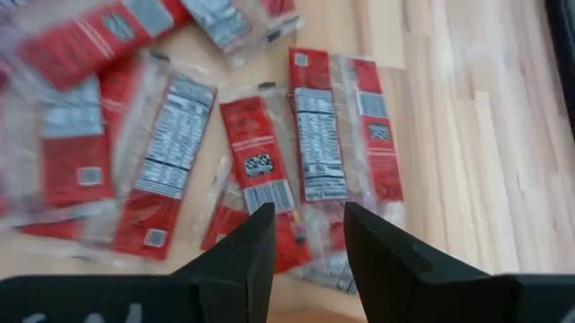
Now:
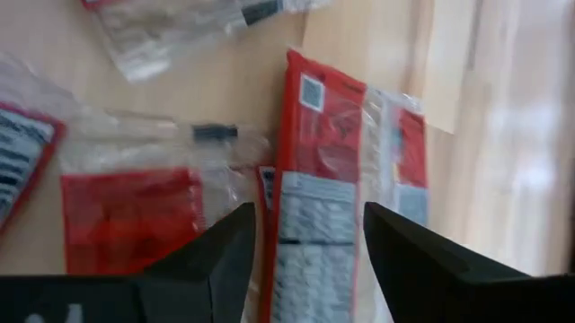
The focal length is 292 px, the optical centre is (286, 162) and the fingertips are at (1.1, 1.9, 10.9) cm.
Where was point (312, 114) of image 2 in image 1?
[302, 67]
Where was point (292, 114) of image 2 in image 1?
[293, 69]
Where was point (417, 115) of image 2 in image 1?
[367, 61]
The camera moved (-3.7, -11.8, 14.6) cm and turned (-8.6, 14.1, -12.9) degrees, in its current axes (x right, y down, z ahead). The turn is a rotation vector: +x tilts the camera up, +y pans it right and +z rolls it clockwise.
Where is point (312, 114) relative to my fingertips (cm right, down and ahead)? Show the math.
Same point in image 1: (302, 67)
Lens distortion: small
With the camera's turn undone = (302, 67) rotated by (8.6, -14.1, 12.9) degrees = (256, 13)
Parallax in y = 13 - 114 = -101 px
Pixels from centre = 13 - 162 = -149 px
Depth = (focal length * move down - pixels from centre * move ahead) / parallax = (292 * (-11.8) - (-149) * 14.6) / (-101) = (-3445.6 - (-2175.4)) / (-101) = -1270.2 / (-101) = 12.6 cm
Right of the camera = (x - centre x) * depth / focal length = (312 - 286) * 12.6 / 292 = 1.1 cm
Down from the camera = (y - centre y) * depth / focal length = (114 - 162) * 12.6 / 292 = -2.1 cm
From the fingertips = (right, down, depth) - fingertips = (1.1, -2.1, 12.6) - (1.1, 1.9, 10.9) = (0.0, -4.0, 1.7) cm
Between the fingers? no
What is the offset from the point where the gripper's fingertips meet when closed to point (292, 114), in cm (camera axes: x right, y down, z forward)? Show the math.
Same point in image 1: (293, 69)
Lens distortion: small
With the camera's turn undone = (293, 69) rotated by (8.6, -14.1, 12.9) degrees = (247, 12)
Parallax in y = 12 - 114 = -102 px
Pixels from centre = 12 - 162 = -150 px
Depth = (focal length * move down - pixels from centre * move ahead) / parallax = (292 * (-11.8) - (-150) * 14.6) / (-102) = (-3445.6 - (-2190)) / (-102) = -1255.6 / (-102) = 12.3 cm
Right of the camera = (x - centre x) * depth / focal length = (292 - 286) * 12.3 / 292 = 0.3 cm
Down from the camera = (y - centre y) * depth / focal length = (114 - 162) * 12.3 / 292 = -2.0 cm
From the fingertips = (right, down, depth) - fingertips = (0.3, -2.0, 12.3) - (1.1, 1.9, 10.9) = (-0.8, -3.9, 1.4) cm
Between the fingers? no
